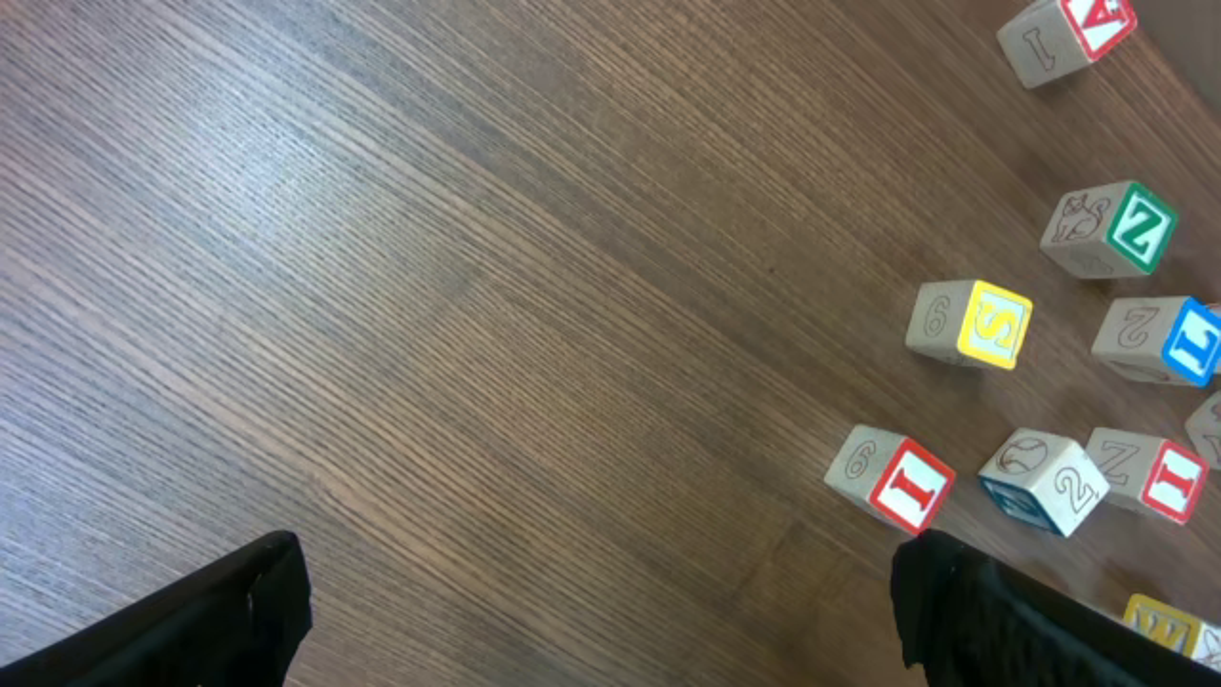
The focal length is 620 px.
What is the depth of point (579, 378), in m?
0.24
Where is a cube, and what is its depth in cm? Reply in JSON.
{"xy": [1040, 478], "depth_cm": 25.3}
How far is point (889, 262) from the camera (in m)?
0.27
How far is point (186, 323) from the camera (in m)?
0.21
